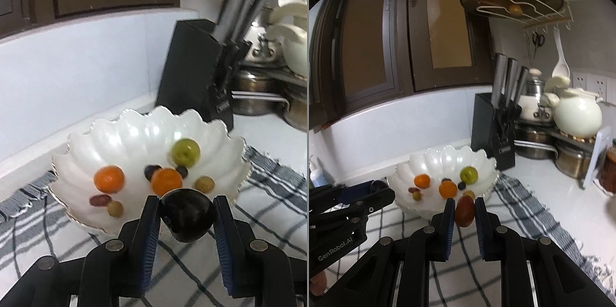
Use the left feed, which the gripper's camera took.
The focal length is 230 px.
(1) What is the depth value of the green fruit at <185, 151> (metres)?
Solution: Its depth is about 0.365 m.
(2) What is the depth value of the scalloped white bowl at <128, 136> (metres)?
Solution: Its depth is about 0.421 m.
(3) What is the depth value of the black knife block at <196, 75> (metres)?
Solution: Its depth is about 0.398 m.
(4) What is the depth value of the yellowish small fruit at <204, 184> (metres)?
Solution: Its depth is about 0.326 m.
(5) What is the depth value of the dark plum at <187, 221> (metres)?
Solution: Its depth is about 0.107 m.
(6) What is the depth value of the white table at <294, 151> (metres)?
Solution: Its depth is about 0.441 m.
